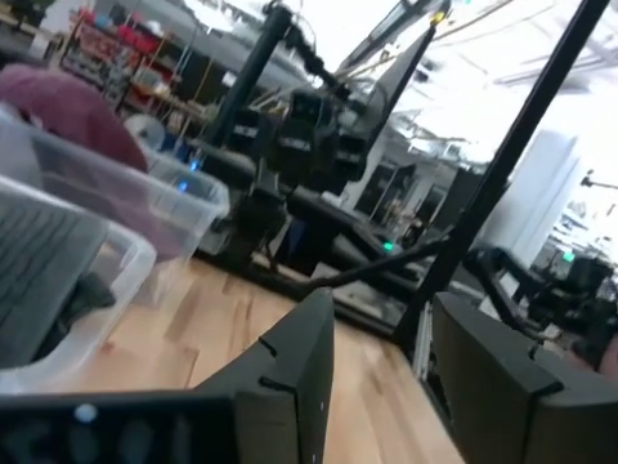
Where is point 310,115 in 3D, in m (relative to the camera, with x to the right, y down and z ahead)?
(0.004, -0.166, 0.598)

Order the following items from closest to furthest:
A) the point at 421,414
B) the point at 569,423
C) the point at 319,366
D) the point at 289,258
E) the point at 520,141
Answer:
the point at 569,423 → the point at 319,366 → the point at 421,414 → the point at 520,141 → the point at 289,258

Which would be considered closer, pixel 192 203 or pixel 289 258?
pixel 192 203

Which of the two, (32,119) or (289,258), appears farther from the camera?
(289,258)

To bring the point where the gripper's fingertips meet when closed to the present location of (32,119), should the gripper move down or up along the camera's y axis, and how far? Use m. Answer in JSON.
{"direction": "up", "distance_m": 0.137}

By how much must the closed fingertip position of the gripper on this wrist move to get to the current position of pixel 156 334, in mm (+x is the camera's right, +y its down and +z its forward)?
(-191, 95, 378)

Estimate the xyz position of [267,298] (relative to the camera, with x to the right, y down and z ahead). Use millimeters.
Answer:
(-71, 116, 737)

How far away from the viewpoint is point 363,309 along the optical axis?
2.900 feet

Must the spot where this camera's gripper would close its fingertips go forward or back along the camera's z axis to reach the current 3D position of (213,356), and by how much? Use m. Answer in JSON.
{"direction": "forward", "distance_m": 0.388}

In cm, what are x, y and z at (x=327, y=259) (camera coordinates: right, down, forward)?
(5.8, 8.2, 123.0)

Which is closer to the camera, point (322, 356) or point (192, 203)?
point (322, 356)

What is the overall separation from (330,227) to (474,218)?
0.499 m

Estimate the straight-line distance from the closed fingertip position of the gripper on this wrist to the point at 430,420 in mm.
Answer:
568

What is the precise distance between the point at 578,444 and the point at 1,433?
61 millimetres

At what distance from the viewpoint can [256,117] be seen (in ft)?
1.907

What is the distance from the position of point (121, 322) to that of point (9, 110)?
0.812ft

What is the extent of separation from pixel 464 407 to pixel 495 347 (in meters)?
0.019

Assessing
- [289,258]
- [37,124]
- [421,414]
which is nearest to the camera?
[37,124]

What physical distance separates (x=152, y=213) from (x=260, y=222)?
266 millimetres

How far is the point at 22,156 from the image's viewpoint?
0.464 meters

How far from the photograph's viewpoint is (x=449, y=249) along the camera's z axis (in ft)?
2.719

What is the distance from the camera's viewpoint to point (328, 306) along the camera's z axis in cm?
9.4

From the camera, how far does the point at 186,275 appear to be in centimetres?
67.0

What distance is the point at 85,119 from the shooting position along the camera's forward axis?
1.539 ft

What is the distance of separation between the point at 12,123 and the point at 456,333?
0.508 meters

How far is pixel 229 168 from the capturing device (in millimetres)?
891

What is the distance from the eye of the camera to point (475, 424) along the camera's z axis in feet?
0.253
